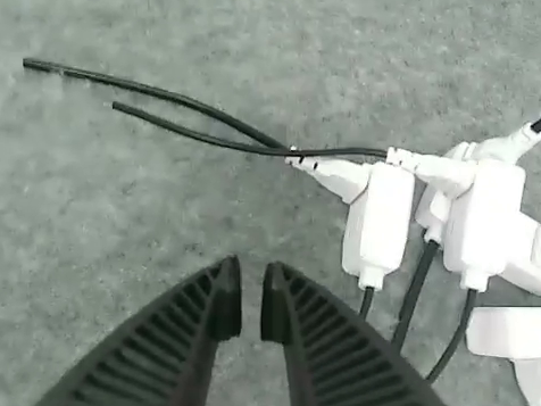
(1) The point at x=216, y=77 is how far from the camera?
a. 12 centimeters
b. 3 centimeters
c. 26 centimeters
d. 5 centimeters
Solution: c
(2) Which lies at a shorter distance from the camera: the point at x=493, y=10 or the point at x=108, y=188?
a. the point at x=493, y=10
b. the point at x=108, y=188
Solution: b
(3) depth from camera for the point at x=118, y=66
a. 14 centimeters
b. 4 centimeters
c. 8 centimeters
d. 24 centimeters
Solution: d
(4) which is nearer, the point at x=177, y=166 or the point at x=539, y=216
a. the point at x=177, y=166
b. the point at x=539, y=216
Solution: a
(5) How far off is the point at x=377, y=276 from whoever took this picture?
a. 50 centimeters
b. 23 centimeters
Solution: b
